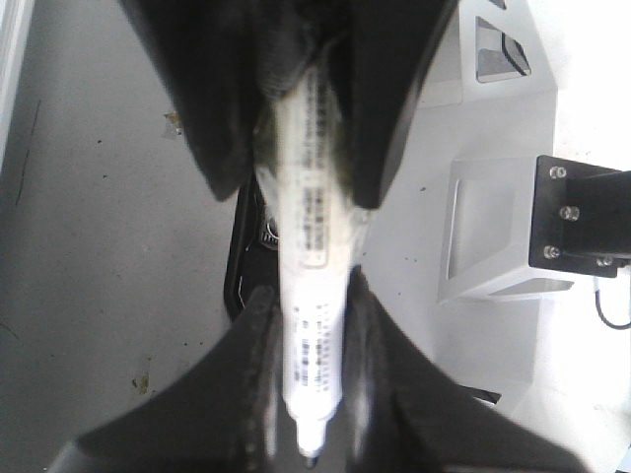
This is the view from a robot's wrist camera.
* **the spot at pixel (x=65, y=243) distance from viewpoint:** 93.8 cm
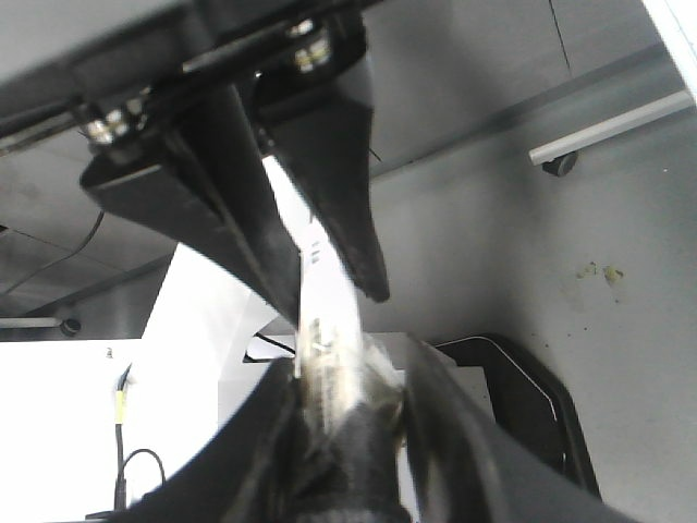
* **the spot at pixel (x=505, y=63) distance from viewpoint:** 96.6 cm
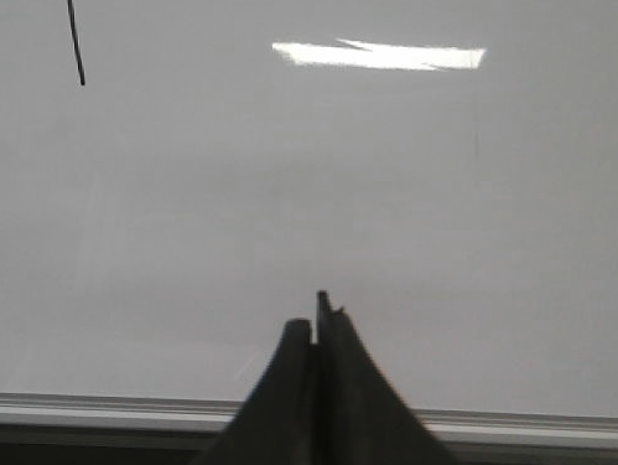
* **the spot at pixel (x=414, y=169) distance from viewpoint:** 32.2 cm
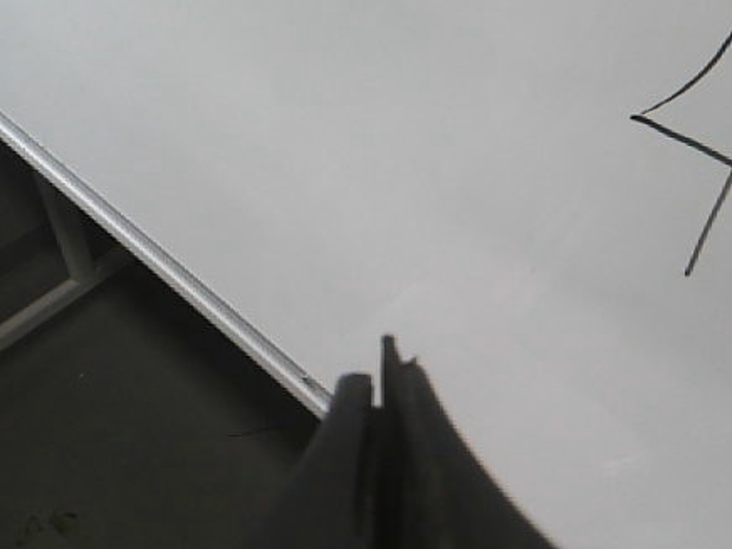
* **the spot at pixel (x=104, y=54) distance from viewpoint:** 54.2 cm
